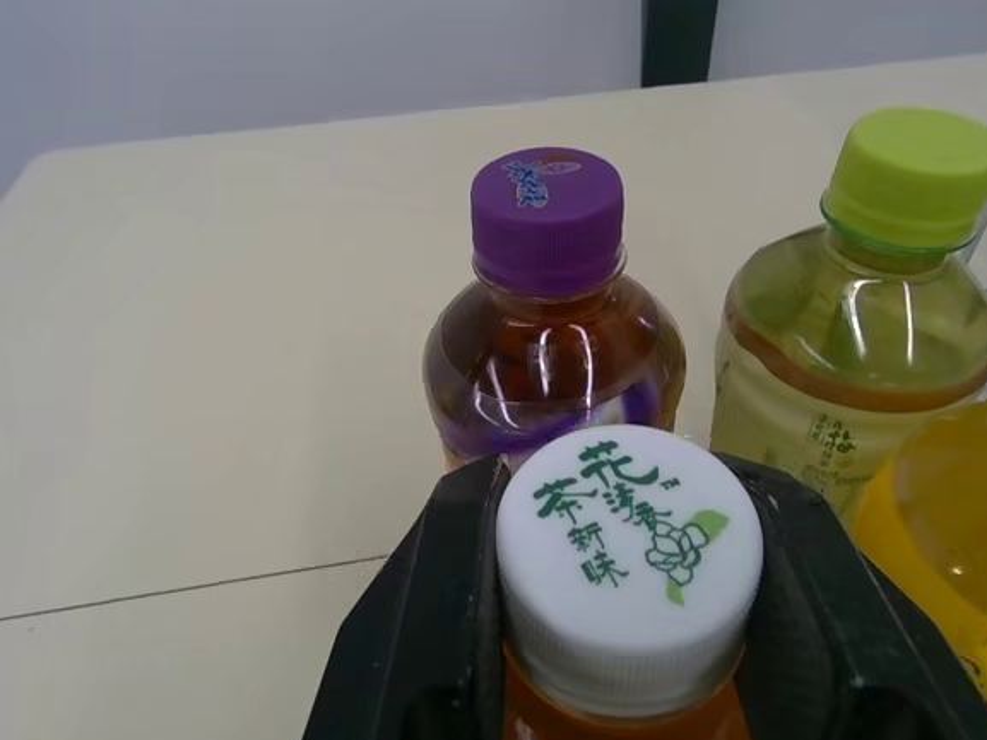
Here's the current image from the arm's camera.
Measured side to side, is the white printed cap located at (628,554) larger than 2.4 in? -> Nope.
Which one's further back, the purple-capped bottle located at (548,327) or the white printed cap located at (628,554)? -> The purple-capped bottle.
